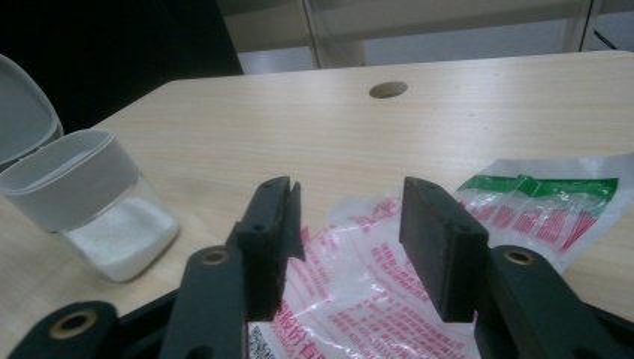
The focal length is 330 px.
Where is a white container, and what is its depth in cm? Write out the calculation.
Location: (75, 186)
Opposite edges: (31, 219), (100, 130)
Size in pixels = sqrt((100 - 31)^2 + (219 - 130)^2) = 113 px
Actual size: about 7.8 cm
Distance = focal length * actual size / size in pixels = 330 * 7.8 / 113 = 22.8 cm
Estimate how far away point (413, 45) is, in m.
1.872
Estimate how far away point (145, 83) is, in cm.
128.4
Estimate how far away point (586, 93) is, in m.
0.308
